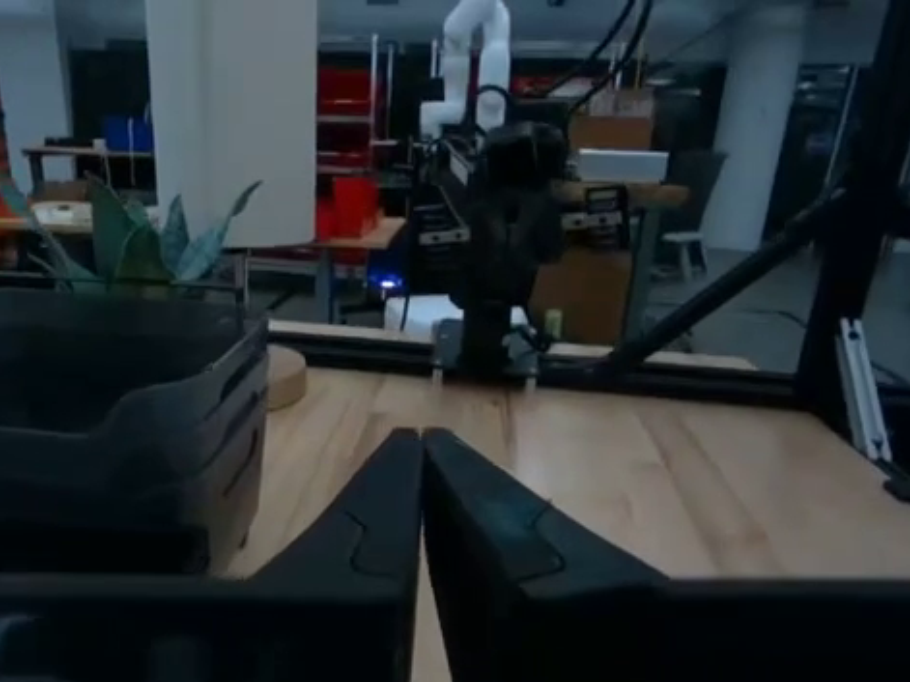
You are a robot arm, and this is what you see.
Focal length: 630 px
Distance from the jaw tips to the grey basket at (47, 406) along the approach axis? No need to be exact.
0.31 m
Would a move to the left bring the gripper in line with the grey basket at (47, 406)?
yep
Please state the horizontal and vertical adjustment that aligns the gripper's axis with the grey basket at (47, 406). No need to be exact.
left: 0.24 m and down: 0.13 m
